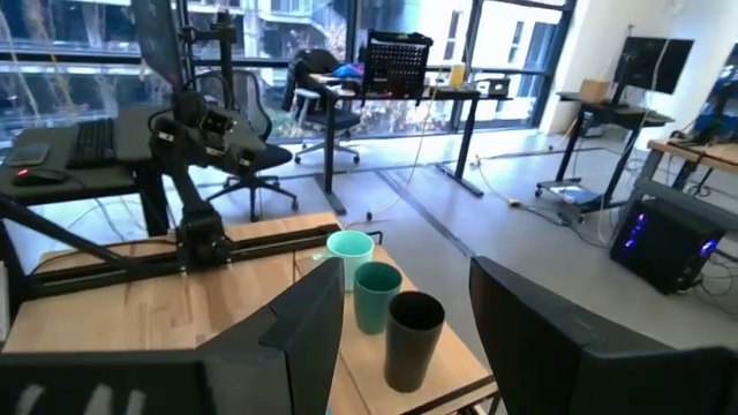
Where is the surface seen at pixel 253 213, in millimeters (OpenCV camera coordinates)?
(-902, 43, 2757)

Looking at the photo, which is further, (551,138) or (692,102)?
(551,138)

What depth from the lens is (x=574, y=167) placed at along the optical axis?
439.6cm

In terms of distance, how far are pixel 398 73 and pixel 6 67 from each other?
2.923m

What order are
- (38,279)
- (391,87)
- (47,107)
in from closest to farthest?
(38,279) < (391,87) < (47,107)

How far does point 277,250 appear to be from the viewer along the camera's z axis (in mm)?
1041

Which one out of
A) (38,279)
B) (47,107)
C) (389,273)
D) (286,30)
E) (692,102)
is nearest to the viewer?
(389,273)

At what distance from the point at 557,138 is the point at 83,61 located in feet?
18.372

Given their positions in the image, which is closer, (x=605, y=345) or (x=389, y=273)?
(x=605, y=345)

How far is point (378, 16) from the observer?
3971 mm

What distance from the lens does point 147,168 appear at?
1180 millimetres

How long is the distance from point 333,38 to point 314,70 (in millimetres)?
605

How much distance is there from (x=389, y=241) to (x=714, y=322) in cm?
207.6

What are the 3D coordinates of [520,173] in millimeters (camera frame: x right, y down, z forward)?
(1645, -391, 4228)

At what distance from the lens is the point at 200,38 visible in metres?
1.399

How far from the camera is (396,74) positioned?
2673 mm

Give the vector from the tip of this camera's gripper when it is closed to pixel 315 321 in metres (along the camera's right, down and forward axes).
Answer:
(-0.022, 0.003, -0.039)

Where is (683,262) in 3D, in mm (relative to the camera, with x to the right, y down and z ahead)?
(2014, 355, 2421)

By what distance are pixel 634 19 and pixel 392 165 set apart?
3520mm

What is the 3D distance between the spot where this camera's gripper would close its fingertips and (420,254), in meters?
2.535

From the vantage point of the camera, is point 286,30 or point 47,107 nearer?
point 47,107

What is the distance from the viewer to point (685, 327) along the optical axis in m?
2.188

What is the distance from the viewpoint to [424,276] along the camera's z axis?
2.386 metres

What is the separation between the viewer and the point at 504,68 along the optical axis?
16.074 feet

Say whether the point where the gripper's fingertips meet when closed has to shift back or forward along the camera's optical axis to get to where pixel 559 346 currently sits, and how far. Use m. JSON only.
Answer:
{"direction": "back", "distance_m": 0.046}

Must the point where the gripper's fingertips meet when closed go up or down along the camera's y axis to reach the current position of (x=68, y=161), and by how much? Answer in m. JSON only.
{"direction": "up", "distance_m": 0.169}

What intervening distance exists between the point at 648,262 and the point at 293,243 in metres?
2.673
